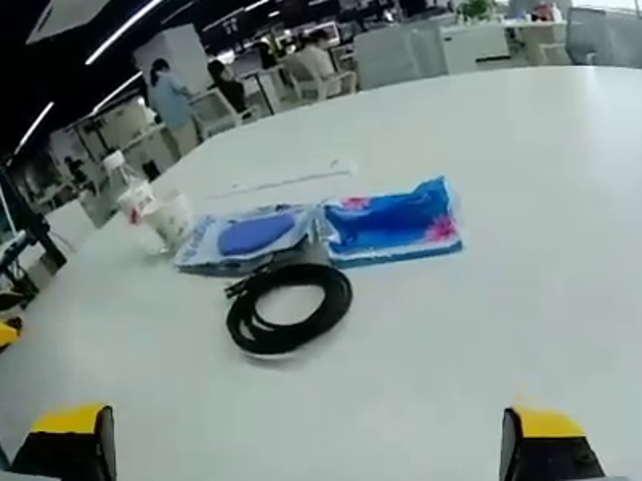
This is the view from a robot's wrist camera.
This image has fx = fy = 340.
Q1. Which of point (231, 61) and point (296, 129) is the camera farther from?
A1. point (231, 61)

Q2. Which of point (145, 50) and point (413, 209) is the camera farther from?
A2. point (145, 50)

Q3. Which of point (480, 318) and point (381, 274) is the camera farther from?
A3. point (381, 274)

